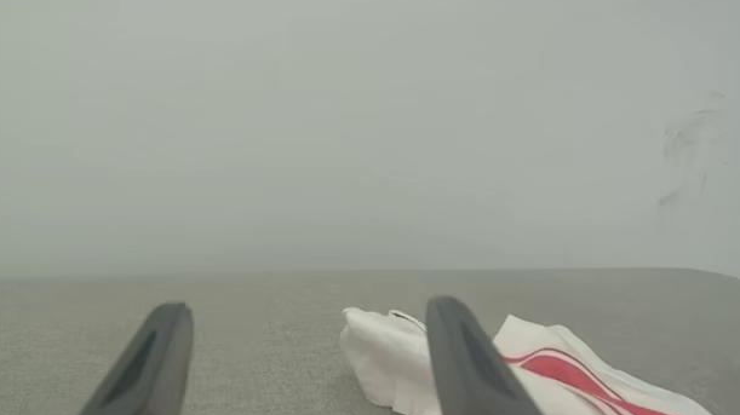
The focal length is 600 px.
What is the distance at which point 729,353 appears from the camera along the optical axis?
1.527 ft

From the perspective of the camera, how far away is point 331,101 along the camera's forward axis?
613mm

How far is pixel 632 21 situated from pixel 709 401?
48.9 centimetres

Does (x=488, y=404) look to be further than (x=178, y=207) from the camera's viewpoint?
No

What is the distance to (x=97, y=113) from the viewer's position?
0.528 metres

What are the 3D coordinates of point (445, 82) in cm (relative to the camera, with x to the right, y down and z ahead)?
(7.9, -13.1, 65.8)

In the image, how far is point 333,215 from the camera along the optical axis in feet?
2.176

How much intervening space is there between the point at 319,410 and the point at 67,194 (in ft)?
1.201

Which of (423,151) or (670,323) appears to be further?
(423,151)

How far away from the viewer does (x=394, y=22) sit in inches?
24.03

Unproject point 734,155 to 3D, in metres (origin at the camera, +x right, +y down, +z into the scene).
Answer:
(0.529, -0.074, 0.897)

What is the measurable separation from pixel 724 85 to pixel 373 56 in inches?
20.37

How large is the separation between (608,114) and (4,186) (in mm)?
676

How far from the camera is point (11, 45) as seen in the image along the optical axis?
19.06 inches

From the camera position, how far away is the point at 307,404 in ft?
1.013

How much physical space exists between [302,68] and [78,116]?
0.210m

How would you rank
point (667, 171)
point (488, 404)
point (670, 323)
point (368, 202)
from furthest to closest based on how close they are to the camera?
point (667, 171) > point (368, 202) > point (670, 323) > point (488, 404)

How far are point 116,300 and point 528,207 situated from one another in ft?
1.770

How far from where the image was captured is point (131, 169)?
0.557 meters

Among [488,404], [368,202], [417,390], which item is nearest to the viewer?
[488,404]

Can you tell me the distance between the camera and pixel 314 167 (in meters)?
0.632

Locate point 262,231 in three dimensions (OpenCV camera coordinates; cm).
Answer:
(-11.6, 2.6, 63.5)

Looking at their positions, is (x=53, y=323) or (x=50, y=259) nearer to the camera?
(x=53, y=323)
